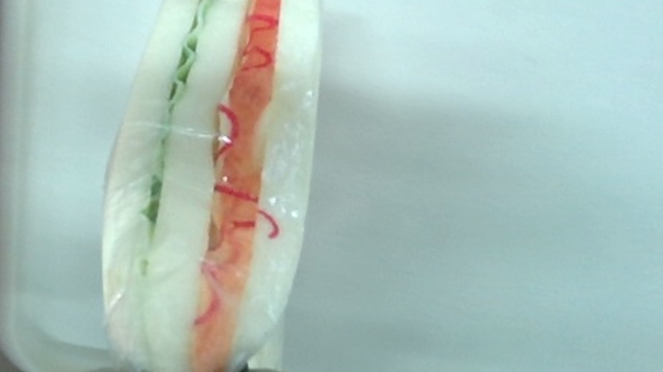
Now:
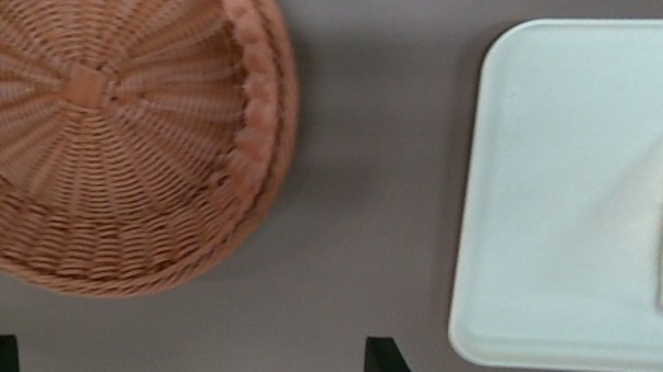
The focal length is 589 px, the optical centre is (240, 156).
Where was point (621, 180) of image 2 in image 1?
hidden
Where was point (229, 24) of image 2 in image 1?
out of view
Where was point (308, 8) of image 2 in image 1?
out of view
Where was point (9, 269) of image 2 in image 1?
out of view
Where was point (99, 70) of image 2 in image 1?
out of view
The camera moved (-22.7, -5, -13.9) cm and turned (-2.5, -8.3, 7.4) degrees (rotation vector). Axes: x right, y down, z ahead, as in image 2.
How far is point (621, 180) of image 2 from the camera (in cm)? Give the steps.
Same point in image 1: hidden, so can't triangulate
Estimated depth ~ 40.4 cm
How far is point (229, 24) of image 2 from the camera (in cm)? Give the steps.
Same point in image 1: out of view, so can't triangulate
Estimated depth ~ 38.7 cm
